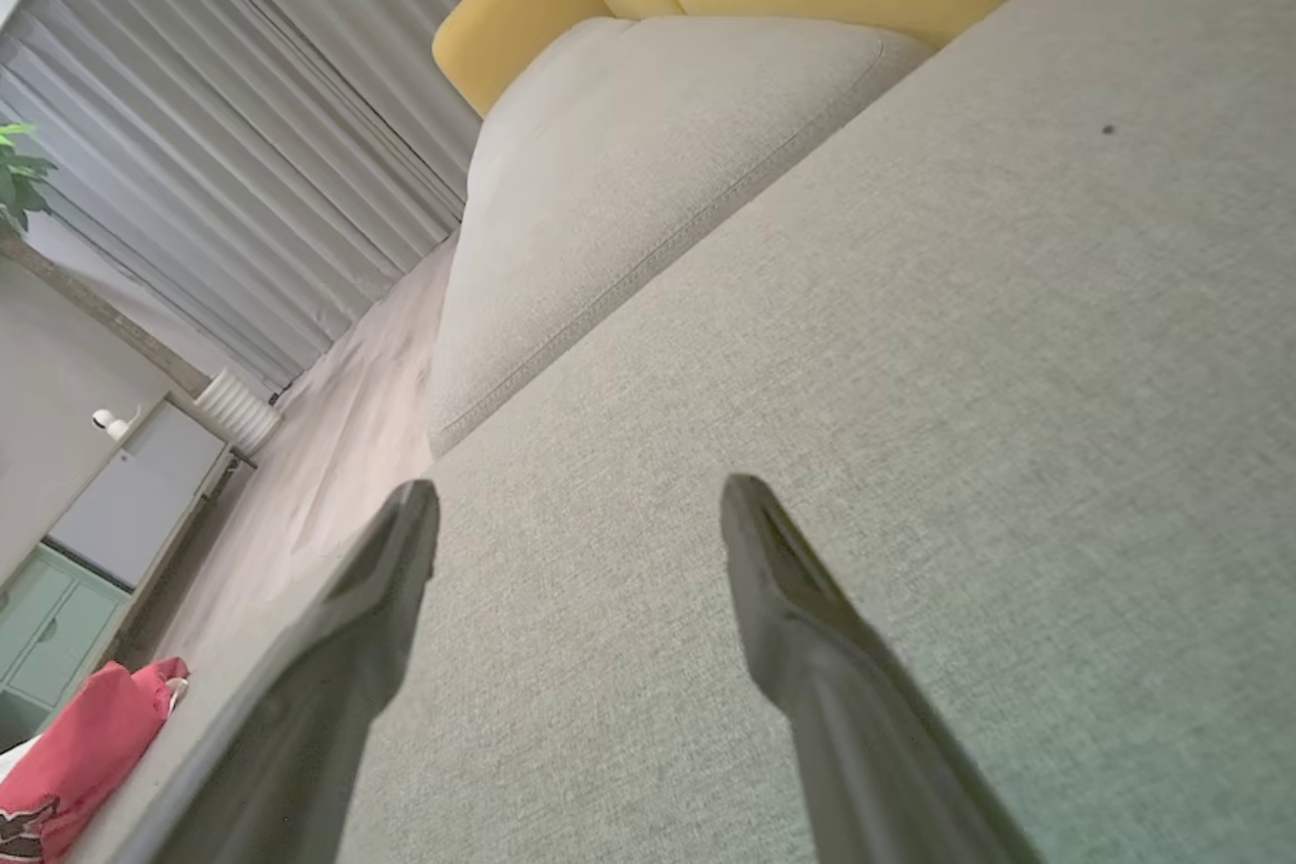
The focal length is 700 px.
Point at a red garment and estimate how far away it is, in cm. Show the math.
Location: (7, 847)
Endpoints: (33, 744), (100, 805)
Size in pixels = √((100 − 33)² + (805 − 744)²) = 91 px
Real size ≈ 6.3 cm
Depth = focal length × real size ÷ size in pixels = 700 × 6.3 ÷ 91 = 48.5 cm
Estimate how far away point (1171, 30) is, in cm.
24.0
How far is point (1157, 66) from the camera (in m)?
0.231
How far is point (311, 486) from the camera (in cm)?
226.4
